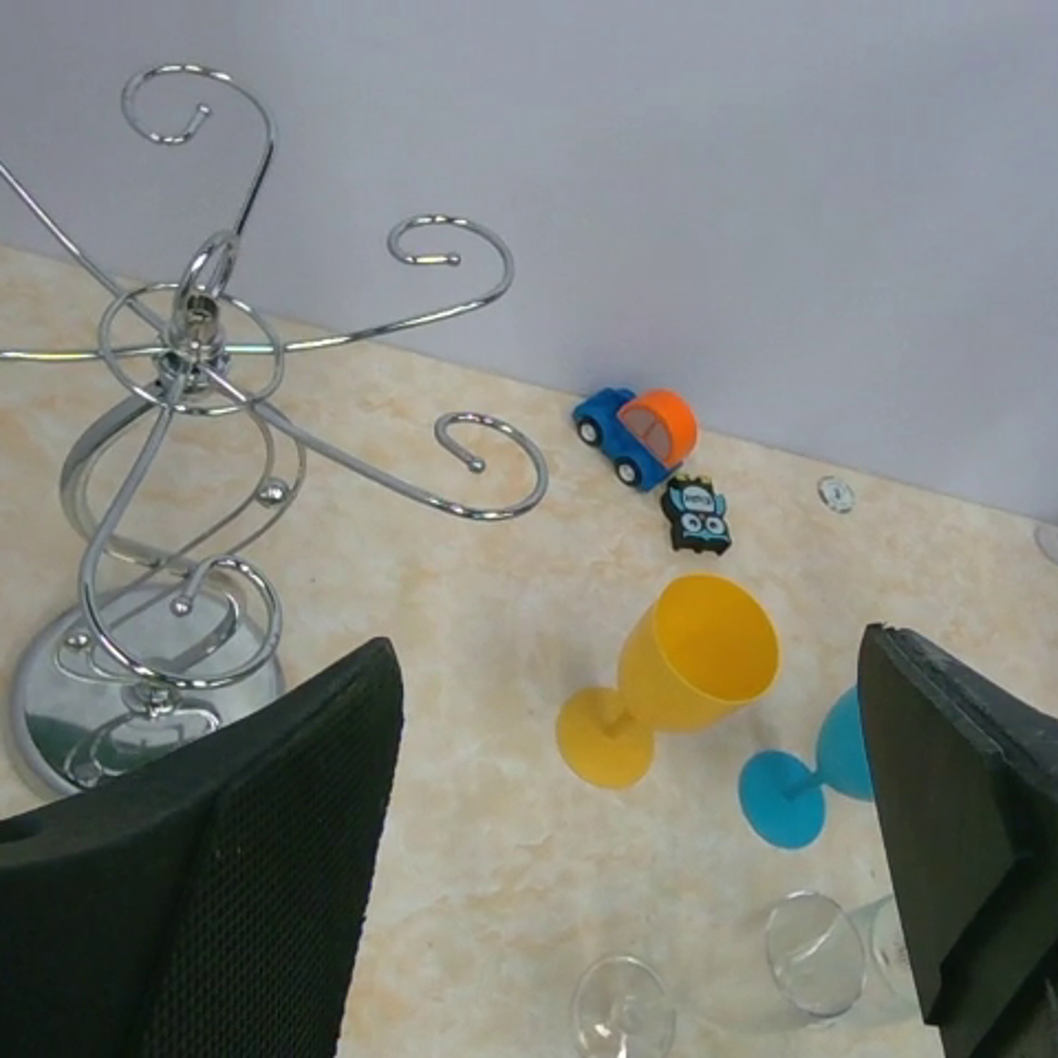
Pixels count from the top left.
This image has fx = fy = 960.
To bring the curled chrome hook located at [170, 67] into the middle of the view after focusing on the yellow goblet, should I tell the operator to pan left or right?

left

Left or right: which direction should I push the yellow goblet to close its gap with the photo's centre line?

left

To give the toy car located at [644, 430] more sideways clearance from the curled chrome hook, which way should the toy car be slid in the image, left or right?

right

